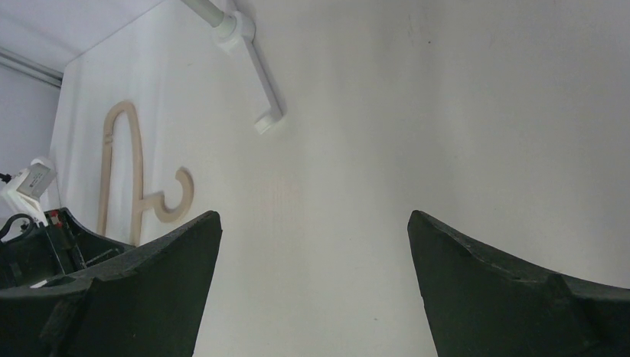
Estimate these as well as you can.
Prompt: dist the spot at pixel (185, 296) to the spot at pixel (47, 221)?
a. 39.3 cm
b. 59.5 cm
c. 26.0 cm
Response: a

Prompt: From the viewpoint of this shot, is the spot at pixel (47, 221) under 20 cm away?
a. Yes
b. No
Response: b

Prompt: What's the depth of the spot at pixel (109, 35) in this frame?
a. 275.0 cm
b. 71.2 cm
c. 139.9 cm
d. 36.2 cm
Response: b

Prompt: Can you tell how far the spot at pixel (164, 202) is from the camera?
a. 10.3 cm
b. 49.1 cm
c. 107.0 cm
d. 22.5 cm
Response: b

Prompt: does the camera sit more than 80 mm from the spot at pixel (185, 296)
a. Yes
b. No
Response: a

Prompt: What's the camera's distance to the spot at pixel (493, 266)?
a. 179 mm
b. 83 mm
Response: b

